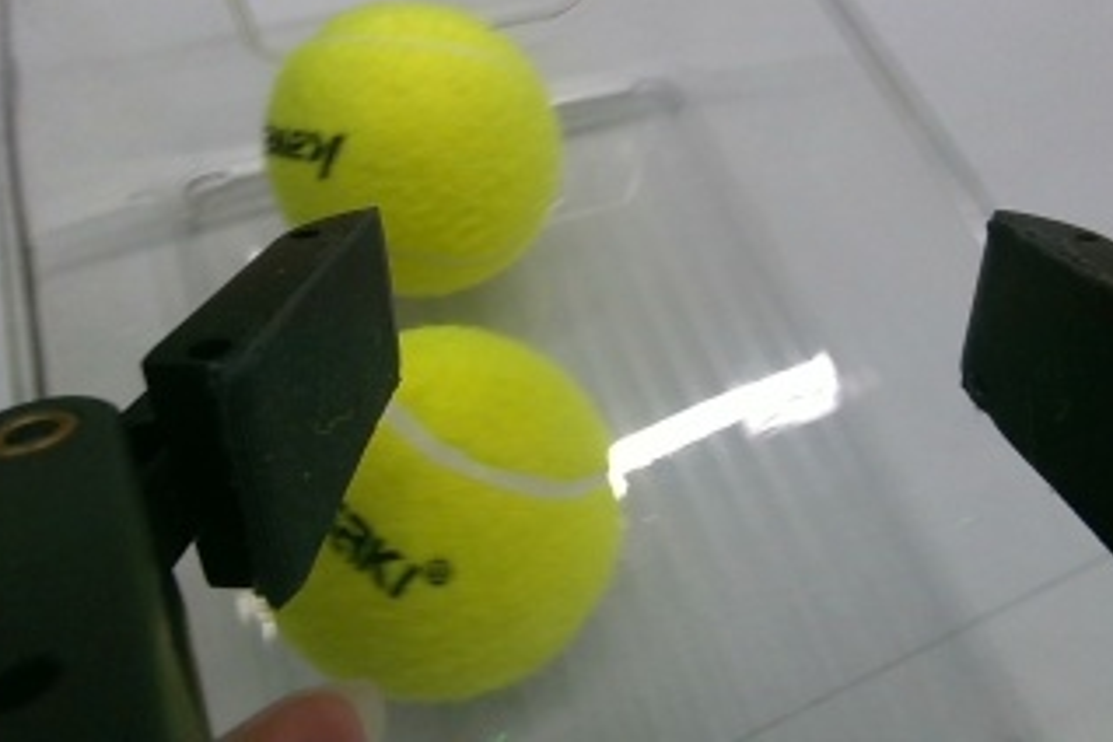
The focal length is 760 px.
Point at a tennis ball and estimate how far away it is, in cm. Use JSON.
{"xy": [460, 575], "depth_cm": 13.0}
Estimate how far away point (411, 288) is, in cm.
17.0
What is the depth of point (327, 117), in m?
0.151
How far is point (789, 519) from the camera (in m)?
0.190
